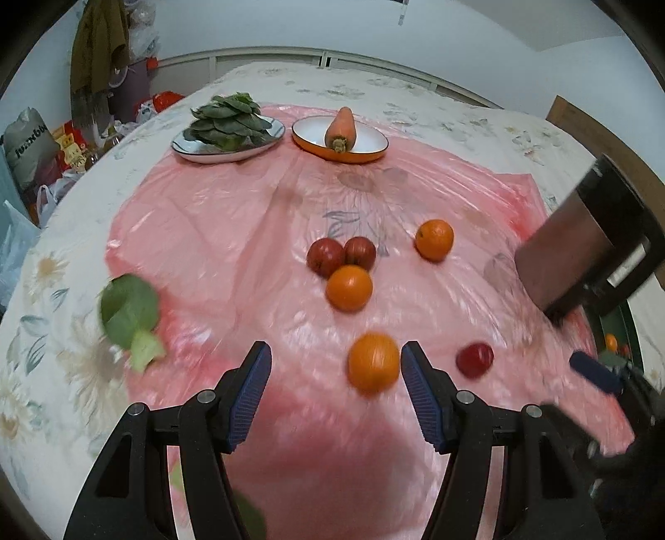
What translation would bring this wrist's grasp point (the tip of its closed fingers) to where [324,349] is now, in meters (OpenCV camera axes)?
(-0.007, 0.018, 0.058)

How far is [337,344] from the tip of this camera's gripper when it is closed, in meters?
0.065

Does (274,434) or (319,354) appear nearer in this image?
(274,434)

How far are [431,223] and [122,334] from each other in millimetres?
314

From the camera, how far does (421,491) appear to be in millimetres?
123

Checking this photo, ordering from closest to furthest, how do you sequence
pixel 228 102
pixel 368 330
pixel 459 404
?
pixel 459 404, pixel 368 330, pixel 228 102

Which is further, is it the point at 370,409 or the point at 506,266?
the point at 506,266

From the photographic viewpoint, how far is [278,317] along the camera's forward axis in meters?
0.195

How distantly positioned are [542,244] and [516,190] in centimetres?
15.5

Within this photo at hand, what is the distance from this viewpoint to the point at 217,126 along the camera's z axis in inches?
10.91

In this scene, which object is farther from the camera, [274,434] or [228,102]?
[228,102]

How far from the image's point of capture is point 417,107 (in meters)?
0.715

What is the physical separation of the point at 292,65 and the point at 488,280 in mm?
1236

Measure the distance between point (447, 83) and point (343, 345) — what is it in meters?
2.099

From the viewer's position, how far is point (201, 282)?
0.195 m

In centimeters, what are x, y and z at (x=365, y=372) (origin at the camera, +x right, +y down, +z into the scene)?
(2.1, 6.2, 16.3)

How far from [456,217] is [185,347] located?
361mm

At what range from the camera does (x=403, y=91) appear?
86.0 cm

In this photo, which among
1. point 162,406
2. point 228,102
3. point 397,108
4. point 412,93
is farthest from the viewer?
point 412,93

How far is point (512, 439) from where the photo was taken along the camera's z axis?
0.055 m

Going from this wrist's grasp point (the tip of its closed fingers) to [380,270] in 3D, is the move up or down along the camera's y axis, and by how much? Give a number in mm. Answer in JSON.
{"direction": "up", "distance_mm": 44}

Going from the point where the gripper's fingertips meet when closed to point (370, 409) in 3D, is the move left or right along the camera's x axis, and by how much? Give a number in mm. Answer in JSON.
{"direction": "right", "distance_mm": 26}

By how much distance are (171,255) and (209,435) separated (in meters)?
0.199

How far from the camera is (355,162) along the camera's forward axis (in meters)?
0.367

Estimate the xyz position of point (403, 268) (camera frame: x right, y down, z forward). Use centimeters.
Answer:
(7.1, -1.1, 25.3)

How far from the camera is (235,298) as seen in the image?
19.5 centimetres

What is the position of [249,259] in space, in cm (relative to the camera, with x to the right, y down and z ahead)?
(-7.5, -1.8, 21.8)
